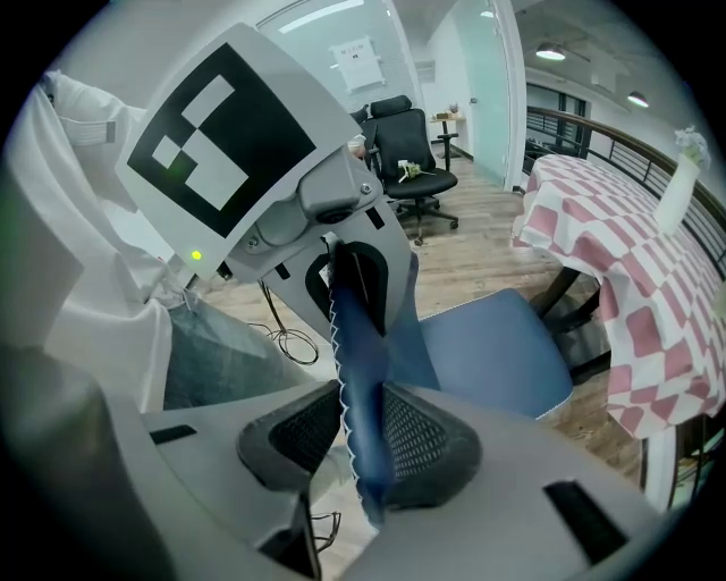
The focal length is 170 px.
Between the surface at (x=454, y=280) and the surface at (x=236, y=310), the distance is 196.5 centimetres.
In camera coordinates, the surface at (x=348, y=182) has a depth of 7.6 centimetres.
Looking at the surface at (x=236, y=310) and the surface at (x=337, y=233), the one further back is the surface at (x=236, y=310).
The surface at (x=404, y=195) appears at a camera distance of 106.8 centimetres.
